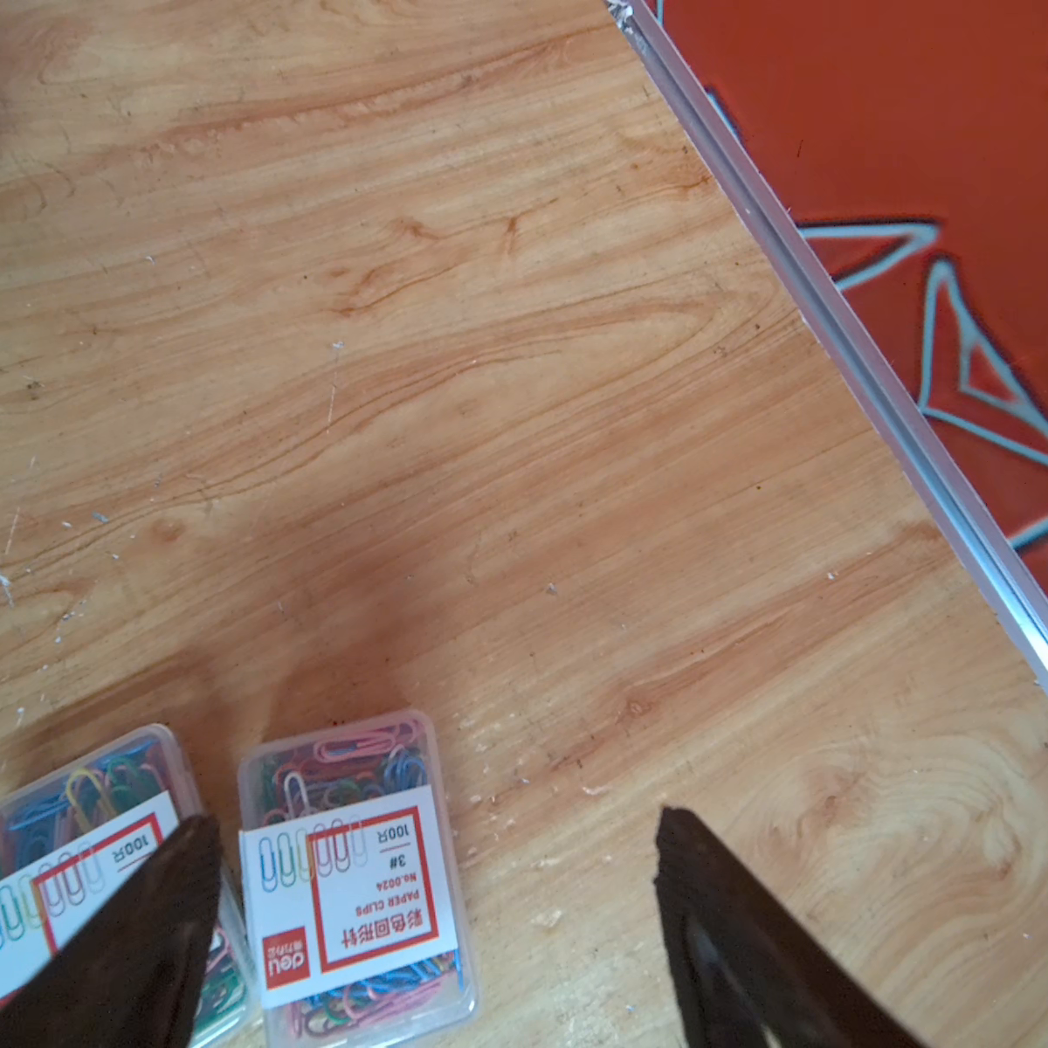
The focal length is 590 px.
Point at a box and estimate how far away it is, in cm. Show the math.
Location: (346, 842)
Edge pixels: (247, 903), (457, 868)
Span in pixels = √((457 − 247)² + (903 − 868)²) = 213 px
Physical span ≈ 5.1 cm
Distance = focal length × physical span ÷ span in pixels = 590 × 5.1 ÷ 213 = 14.1 cm
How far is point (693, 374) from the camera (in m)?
0.233
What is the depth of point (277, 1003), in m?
0.135
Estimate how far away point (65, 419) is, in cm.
19.2
